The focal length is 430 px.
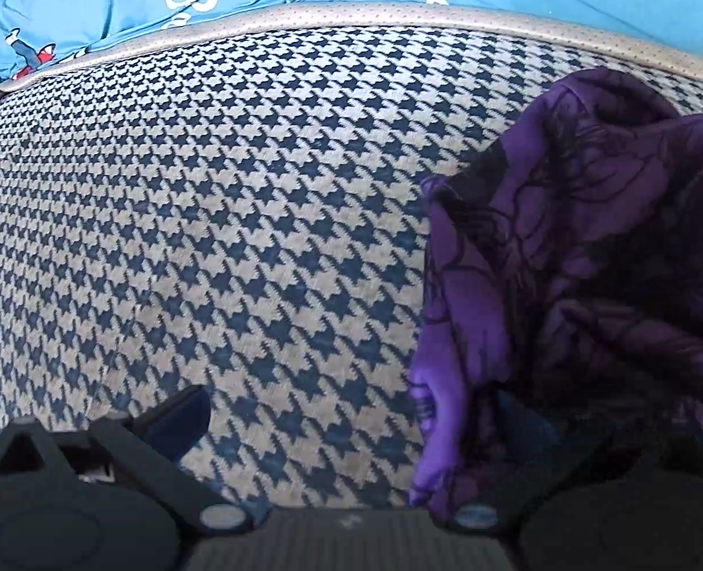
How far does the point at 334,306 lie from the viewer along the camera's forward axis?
0.739 ft

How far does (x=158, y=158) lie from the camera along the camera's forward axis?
1.030 ft

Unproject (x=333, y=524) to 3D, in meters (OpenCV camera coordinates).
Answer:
(-0.003, 0.034, 0.055)

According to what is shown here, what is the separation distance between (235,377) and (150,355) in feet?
0.191

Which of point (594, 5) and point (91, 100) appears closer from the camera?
point (594, 5)

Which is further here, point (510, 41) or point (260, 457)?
point (510, 41)

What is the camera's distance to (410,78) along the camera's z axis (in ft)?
0.989

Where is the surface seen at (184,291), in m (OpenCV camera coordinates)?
(-0.101, 0.003, 0.248)

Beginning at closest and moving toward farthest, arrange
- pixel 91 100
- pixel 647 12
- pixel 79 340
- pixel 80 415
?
pixel 80 415
pixel 79 340
pixel 647 12
pixel 91 100

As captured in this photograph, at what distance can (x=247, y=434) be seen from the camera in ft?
0.642

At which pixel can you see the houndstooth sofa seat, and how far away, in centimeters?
(167, 237), 27.2 centimeters

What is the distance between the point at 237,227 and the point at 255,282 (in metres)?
0.047

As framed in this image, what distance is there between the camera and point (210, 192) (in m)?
0.285

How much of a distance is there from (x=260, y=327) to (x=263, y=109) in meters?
0.185

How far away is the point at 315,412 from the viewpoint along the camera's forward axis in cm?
19.7

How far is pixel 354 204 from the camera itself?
0.255 metres

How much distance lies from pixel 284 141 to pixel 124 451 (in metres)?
0.259

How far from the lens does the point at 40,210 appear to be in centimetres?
32.5
